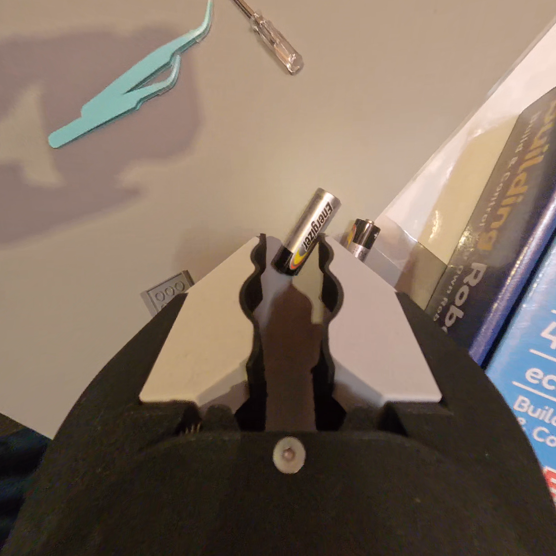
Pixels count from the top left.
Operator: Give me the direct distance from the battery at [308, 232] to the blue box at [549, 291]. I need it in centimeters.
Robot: 9.9 centimeters.
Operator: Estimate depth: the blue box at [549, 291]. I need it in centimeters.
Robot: 8.7 centimeters.
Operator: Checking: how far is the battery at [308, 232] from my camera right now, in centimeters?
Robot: 14.7 centimeters.
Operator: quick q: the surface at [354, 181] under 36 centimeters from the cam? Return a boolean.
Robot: True
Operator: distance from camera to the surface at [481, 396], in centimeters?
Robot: 6.2 centimeters.
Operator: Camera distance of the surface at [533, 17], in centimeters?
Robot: 11.7 centimeters.
